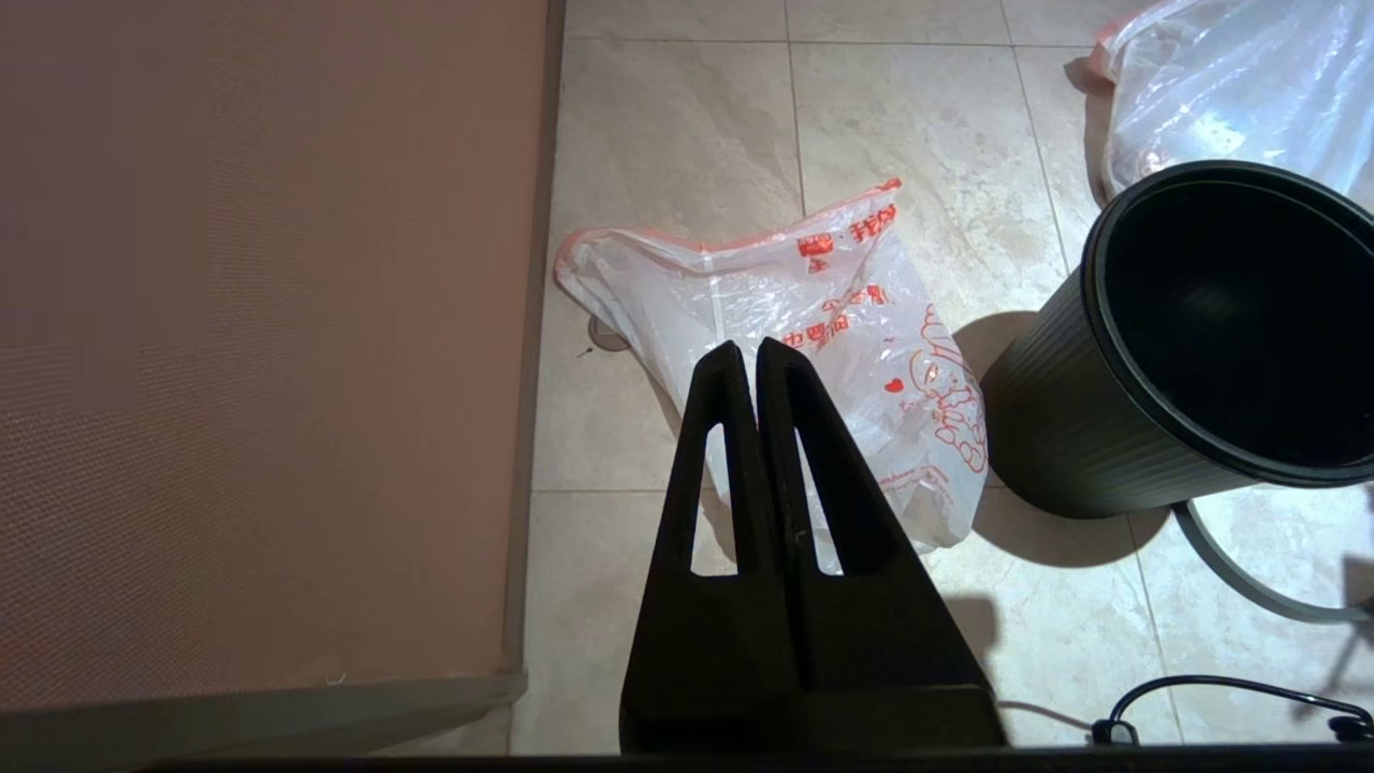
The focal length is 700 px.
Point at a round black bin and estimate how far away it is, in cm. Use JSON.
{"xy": [1214, 395], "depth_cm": 65.2}
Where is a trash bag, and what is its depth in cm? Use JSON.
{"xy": [813, 286], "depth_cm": 75.8}
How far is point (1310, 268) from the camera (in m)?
0.56
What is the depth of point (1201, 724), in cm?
64.0
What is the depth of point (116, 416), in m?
0.20
